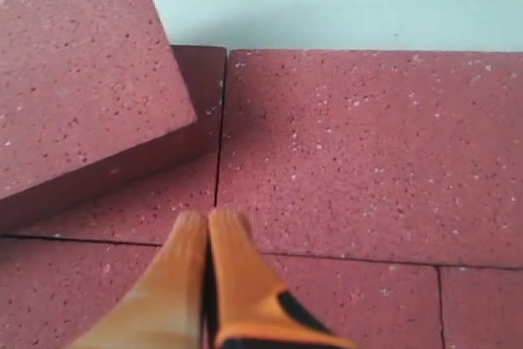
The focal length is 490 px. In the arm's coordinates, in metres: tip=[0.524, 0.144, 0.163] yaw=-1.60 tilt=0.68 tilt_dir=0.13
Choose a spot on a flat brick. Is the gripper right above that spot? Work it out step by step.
Flat brick: at (145, 197)
Going straight down, the gripper lands at: (238, 262)
Error right in the image ≈ -0.051 m
Error up in the image ≈ 0.034 m
Image right, in the arm's axes = (cos(yaw), sin(yaw)) = (cos(-1.60), sin(-1.60)) = (-0.029, -1.000)
Image up, in the arm's axes = (-sin(yaw), cos(yaw)) = (1.000, -0.029)
Move = error right × image right + error up × image up = -0.051 × (-0.029, -1.000) + 0.034 × (1.000, -0.029) = (0.035, 0.050) m
Target = tip + move = (0.524, 0.144) + (0.035, 0.050) = (0.559, 0.194) m
Length of the move = √(0.035² + 0.050²) = 0.061 m
Lined up (within 0.02 m)? 0.061 ≥ 0.02, so no
